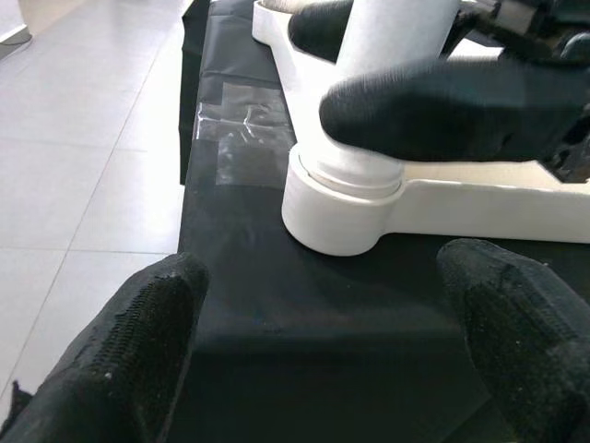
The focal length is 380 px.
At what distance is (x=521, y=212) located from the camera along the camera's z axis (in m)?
0.175

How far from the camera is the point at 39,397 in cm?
5.4

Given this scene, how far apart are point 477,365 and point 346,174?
0.085 metres

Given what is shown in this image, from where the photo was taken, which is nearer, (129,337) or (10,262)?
(129,337)

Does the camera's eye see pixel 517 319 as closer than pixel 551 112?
Yes

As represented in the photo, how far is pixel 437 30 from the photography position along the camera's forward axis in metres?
0.107

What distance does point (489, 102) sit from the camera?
0.086 meters

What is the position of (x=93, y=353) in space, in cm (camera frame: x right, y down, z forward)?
(-3.3, 2.1, 6.0)

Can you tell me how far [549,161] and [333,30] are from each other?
0.111 metres

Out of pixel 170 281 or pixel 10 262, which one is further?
pixel 10 262

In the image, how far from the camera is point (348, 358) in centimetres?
14.7

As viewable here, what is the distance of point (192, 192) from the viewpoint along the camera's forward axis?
0.617 ft

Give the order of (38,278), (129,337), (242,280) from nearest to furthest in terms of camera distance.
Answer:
(129,337) → (242,280) → (38,278)

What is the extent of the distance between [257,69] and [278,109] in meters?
0.079

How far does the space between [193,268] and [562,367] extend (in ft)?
0.247

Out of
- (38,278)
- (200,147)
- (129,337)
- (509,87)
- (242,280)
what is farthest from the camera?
(38,278)

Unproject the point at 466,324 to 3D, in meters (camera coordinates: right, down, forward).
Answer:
(0.038, 0.022, 0.084)

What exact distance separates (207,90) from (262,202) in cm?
14.0

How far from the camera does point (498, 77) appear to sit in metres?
0.089

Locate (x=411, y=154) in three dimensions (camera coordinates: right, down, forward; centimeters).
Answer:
(3.1, -1.9, 10.2)

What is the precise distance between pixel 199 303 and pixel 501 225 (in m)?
0.152

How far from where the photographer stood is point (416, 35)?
10.7 centimetres

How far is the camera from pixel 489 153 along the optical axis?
0.312 feet
